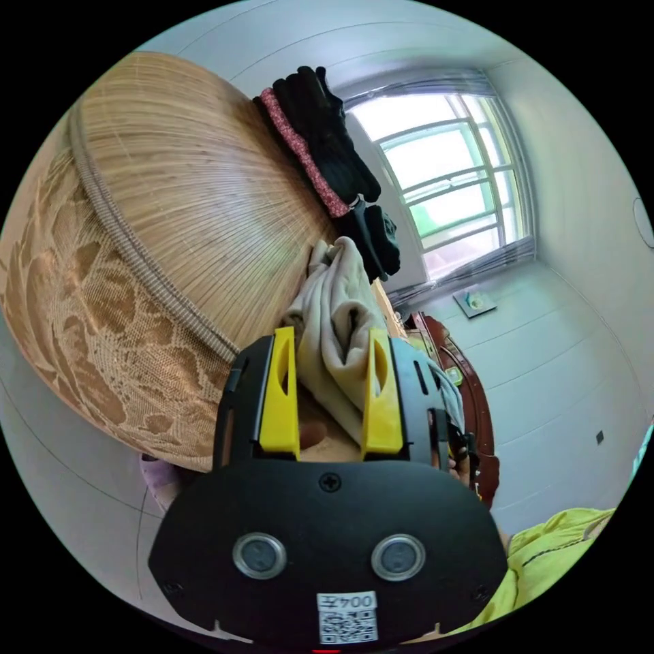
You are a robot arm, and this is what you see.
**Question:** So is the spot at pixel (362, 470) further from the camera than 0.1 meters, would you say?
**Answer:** no

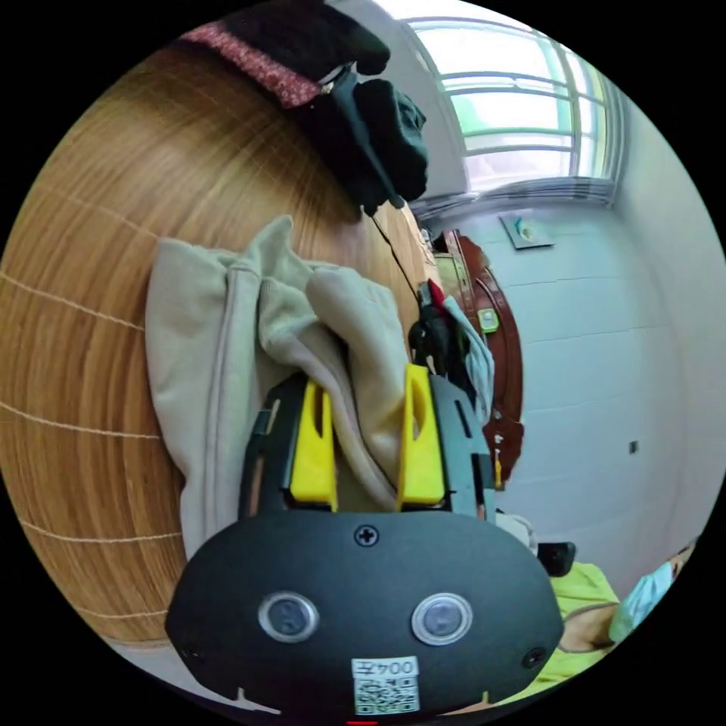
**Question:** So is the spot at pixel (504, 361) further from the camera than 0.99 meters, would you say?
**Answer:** yes

